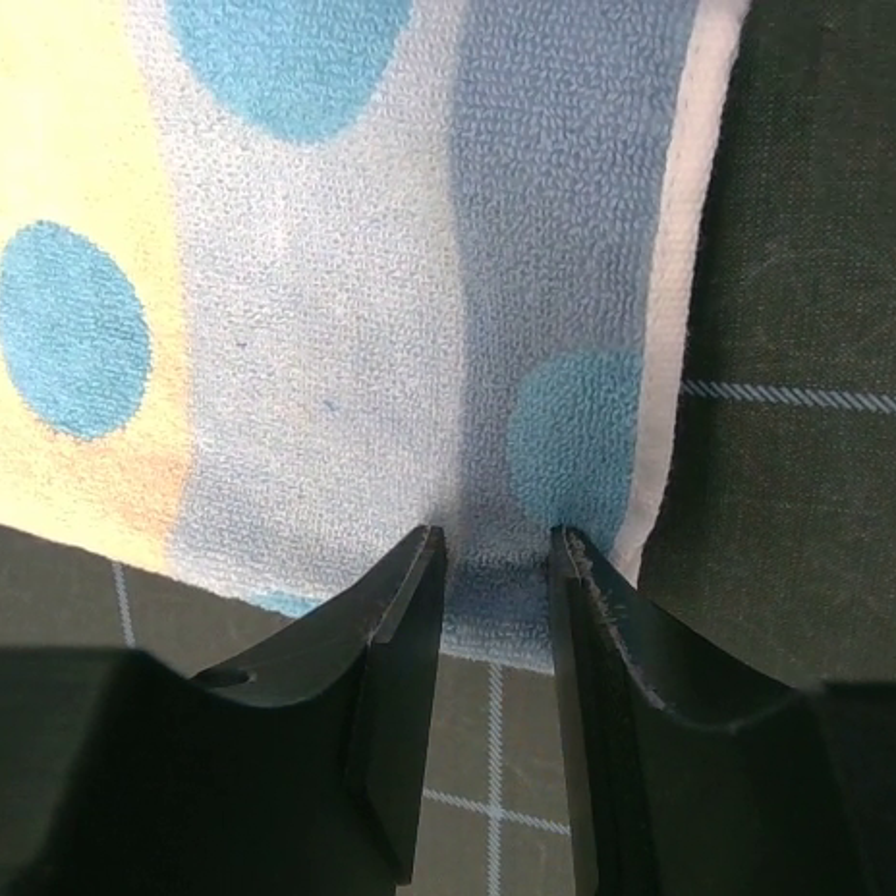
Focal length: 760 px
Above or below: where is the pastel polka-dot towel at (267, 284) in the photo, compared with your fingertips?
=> above
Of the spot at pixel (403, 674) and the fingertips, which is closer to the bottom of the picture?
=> the spot at pixel (403, 674)
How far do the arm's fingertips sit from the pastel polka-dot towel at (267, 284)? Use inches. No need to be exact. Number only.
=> 3
